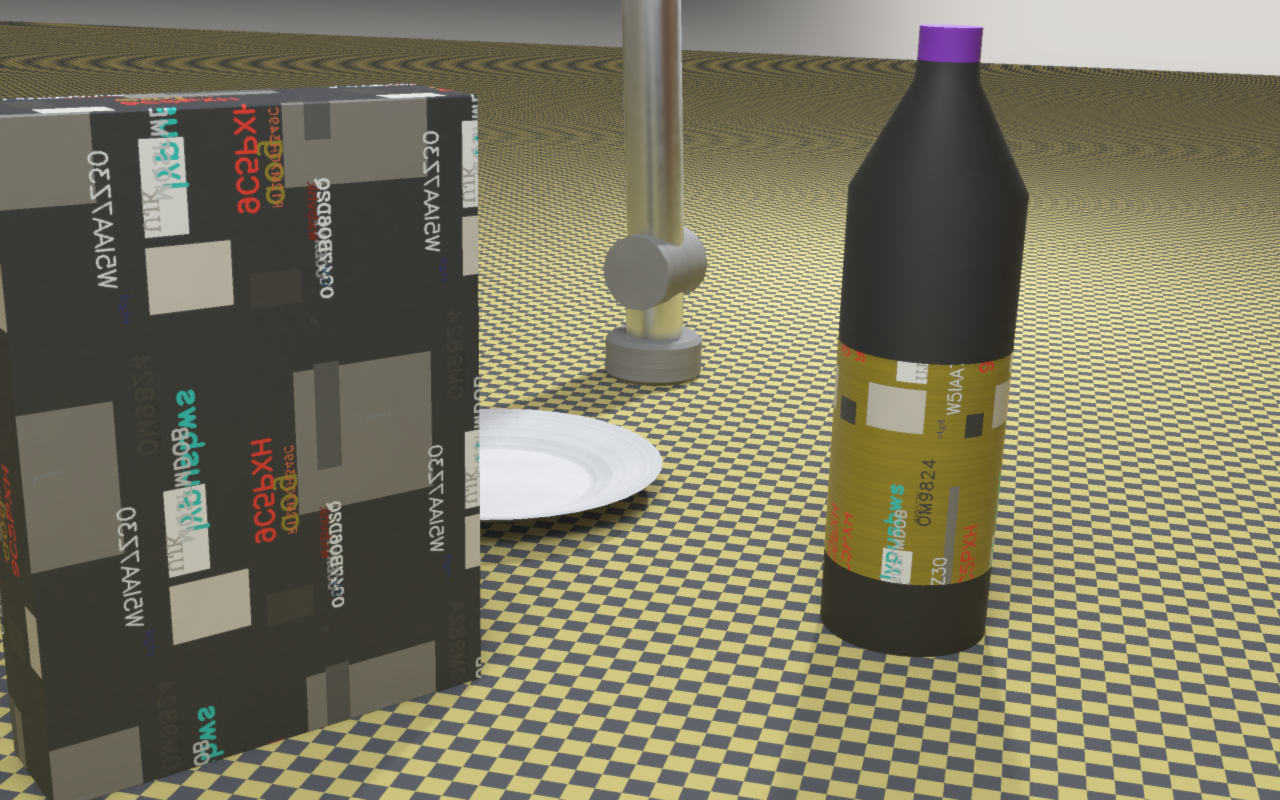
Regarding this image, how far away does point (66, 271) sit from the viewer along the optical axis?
560 mm

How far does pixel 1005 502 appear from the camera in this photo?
0.98m

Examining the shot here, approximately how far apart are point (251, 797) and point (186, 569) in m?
0.10

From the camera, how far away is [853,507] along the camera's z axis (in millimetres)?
759

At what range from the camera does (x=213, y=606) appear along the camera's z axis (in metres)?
0.63

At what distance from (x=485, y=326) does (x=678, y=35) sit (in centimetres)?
35.8

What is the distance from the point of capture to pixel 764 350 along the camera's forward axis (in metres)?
1.34

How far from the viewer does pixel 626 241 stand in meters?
1.20

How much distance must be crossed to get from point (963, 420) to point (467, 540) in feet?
0.81

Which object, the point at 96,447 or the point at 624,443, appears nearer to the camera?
the point at 96,447

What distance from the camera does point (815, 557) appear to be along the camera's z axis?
0.89m

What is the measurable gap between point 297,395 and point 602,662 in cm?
21.9

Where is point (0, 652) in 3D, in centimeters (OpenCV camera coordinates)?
(-31.8, 12.5, 74.4)

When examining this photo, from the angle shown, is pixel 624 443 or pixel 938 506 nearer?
pixel 938 506

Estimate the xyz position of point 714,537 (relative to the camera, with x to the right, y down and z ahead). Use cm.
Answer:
(4.5, 8.4, 91.3)

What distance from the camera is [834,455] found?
0.77 m

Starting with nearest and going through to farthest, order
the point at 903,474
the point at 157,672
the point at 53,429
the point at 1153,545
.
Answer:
1. the point at 53,429
2. the point at 157,672
3. the point at 903,474
4. the point at 1153,545
